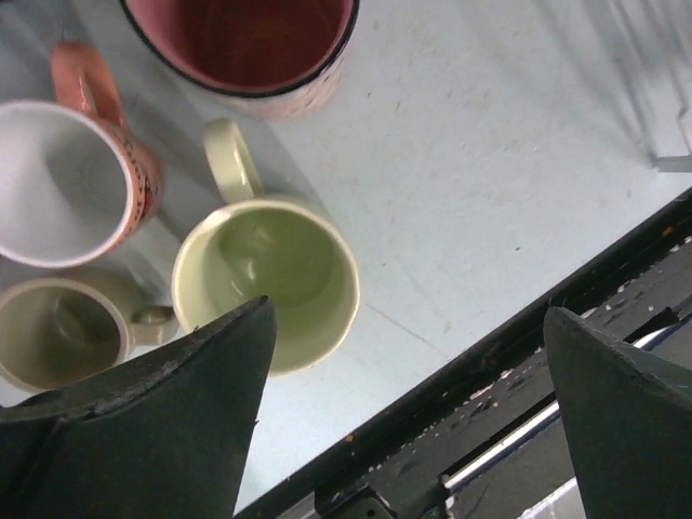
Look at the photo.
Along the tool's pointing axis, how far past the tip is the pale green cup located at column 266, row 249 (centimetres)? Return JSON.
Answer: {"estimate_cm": 11.6}
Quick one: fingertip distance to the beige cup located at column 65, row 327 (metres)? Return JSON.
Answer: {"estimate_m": 0.248}
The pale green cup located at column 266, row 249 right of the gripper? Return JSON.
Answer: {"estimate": false}
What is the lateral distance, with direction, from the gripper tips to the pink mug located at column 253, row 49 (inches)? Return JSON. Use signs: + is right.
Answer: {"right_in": -3.7}
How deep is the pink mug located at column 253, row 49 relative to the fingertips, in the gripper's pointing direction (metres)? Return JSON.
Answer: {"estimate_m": 0.191}
